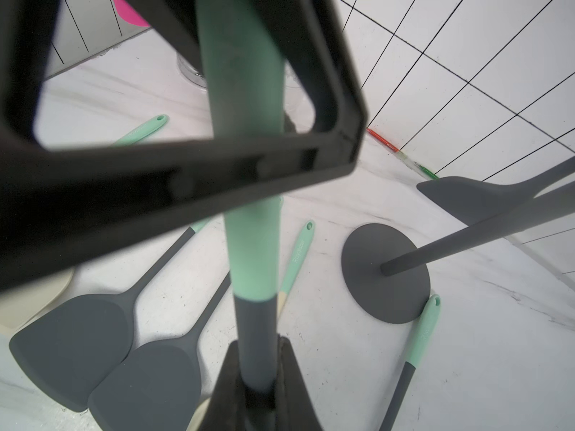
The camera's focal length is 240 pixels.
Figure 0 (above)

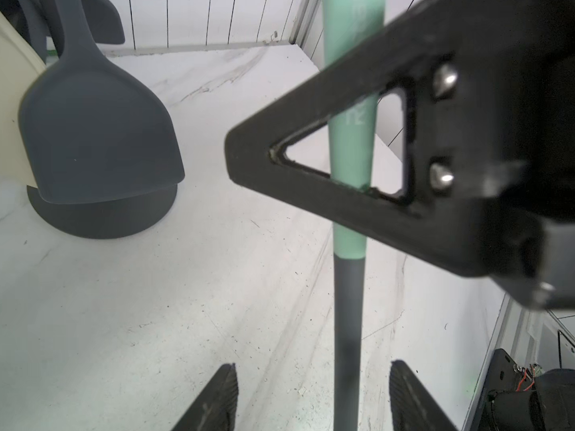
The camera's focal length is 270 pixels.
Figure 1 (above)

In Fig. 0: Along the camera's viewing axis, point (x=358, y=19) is 16.3 inches out.
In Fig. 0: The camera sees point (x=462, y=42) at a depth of 14.6 inches.
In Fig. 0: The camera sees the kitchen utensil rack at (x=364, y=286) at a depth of 14.3 inches.
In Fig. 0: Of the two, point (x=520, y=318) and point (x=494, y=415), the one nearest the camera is point (x=494, y=415).
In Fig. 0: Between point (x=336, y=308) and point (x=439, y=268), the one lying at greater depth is point (x=439, y=268).
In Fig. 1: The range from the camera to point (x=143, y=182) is 9.3 inches.
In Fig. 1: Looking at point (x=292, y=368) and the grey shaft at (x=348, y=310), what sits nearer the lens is the grey shaft at (x=348, y=310).
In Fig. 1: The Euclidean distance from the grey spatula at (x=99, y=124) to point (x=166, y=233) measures 5.7 inches.
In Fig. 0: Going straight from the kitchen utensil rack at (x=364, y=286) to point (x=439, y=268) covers 5.5 inches.
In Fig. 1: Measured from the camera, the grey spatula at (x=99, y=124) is 7.9 inches away.
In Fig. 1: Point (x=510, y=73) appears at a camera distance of 2.1 inches.
